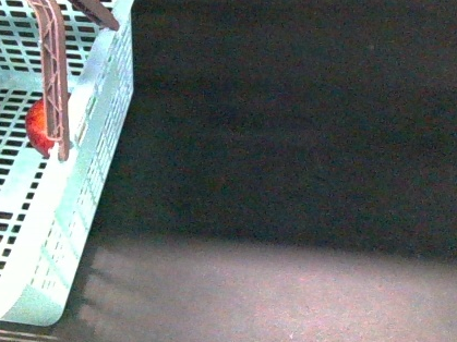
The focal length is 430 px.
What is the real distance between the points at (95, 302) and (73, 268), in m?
0.041
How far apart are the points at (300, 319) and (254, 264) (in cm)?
7.5
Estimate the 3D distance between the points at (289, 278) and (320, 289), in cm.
3.4
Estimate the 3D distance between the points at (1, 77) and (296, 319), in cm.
51.0
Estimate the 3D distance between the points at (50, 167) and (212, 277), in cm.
23.2
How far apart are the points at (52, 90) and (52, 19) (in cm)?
5.0
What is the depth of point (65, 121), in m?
0.313
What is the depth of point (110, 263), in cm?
46.5
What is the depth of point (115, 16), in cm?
40.1
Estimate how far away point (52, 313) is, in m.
0.411
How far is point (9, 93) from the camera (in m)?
0.610
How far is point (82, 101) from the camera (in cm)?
33.2
